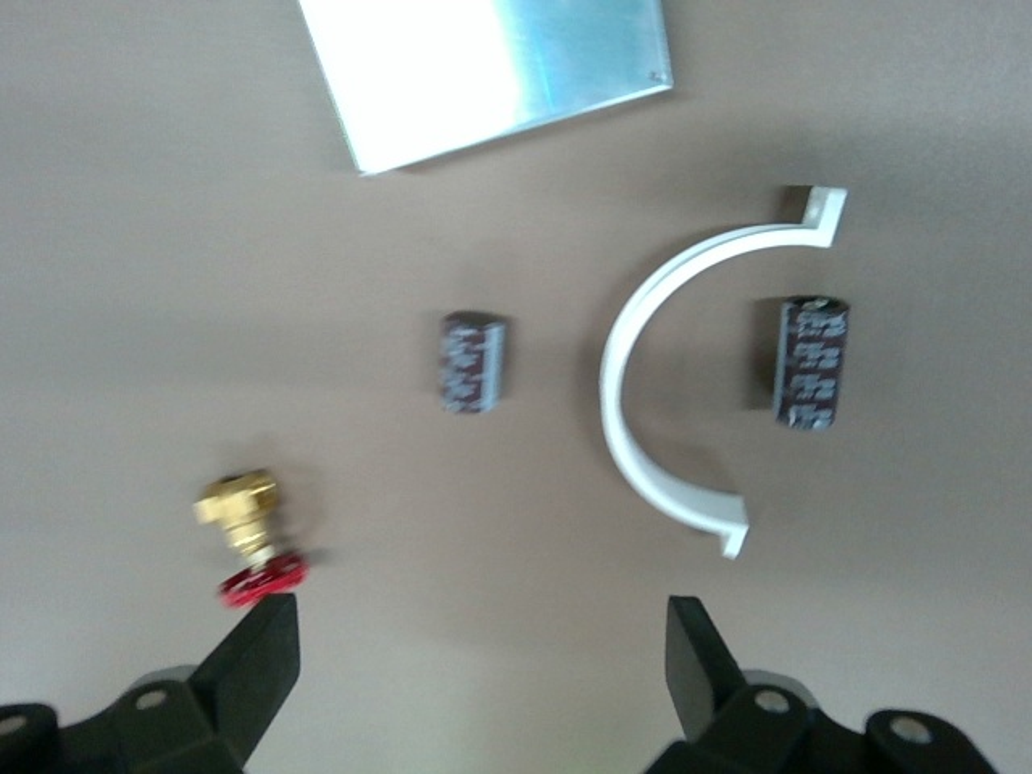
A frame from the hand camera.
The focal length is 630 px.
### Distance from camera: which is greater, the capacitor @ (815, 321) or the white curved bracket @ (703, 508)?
The white curved bracket

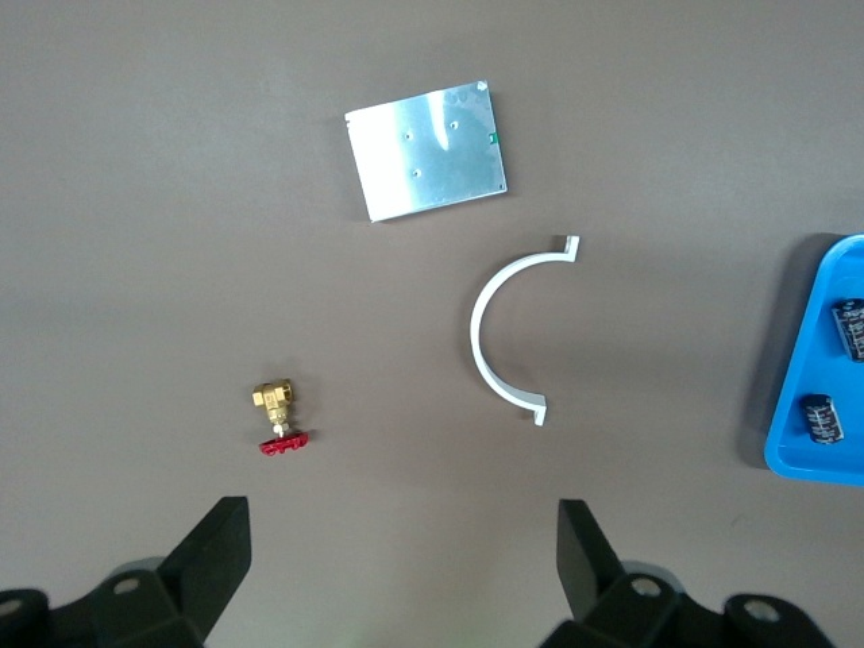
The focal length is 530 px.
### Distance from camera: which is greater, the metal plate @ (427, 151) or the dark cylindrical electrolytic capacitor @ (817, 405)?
The dark cylindrical electrolytic capacitor

